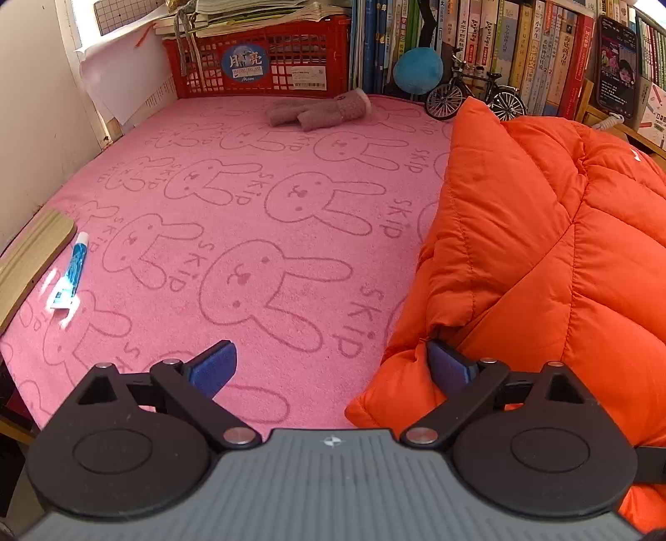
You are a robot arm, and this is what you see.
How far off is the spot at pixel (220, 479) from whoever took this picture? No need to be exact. Roughly 5 centimetres from the viewpoint.
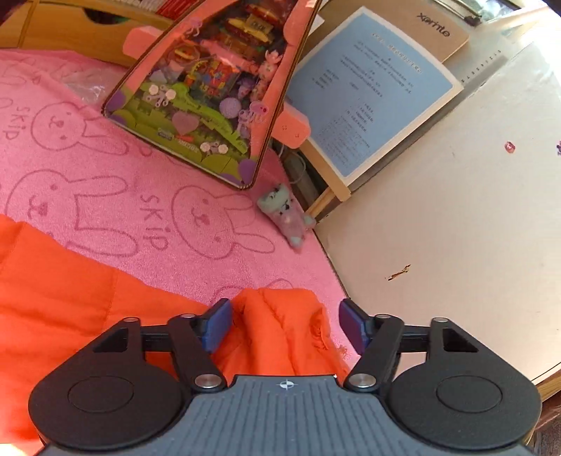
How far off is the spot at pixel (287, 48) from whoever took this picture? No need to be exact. Roughly 17 centimetres from the viewpoint.
